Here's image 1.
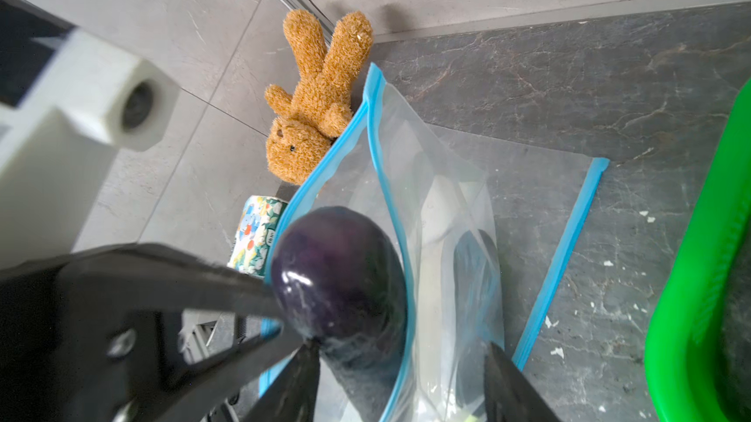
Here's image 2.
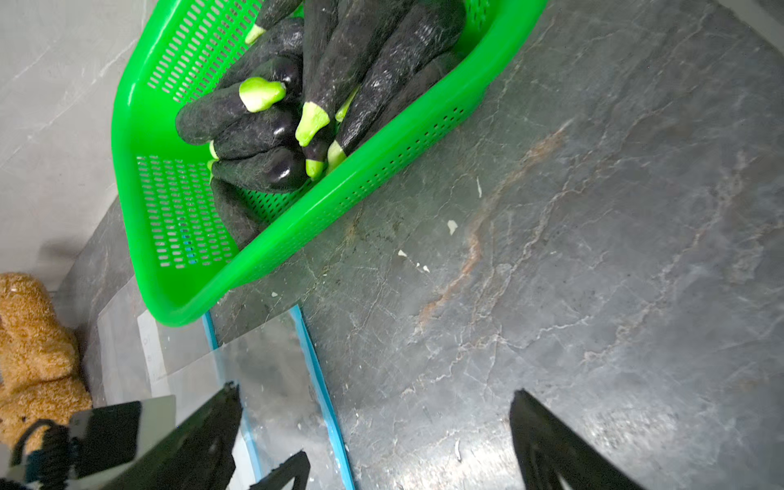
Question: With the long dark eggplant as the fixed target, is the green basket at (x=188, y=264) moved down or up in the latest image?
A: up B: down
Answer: A

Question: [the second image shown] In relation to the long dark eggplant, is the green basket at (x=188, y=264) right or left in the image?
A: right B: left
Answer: B

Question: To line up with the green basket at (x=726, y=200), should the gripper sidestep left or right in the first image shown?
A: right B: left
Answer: A

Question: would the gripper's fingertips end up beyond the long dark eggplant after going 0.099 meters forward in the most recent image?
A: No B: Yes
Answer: A

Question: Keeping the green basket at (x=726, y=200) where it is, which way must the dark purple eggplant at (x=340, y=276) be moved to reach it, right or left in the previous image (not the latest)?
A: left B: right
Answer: B

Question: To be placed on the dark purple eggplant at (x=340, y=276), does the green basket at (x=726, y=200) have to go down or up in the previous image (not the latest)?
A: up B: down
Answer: B

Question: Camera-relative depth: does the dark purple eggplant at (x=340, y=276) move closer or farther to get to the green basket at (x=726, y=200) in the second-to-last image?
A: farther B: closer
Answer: A

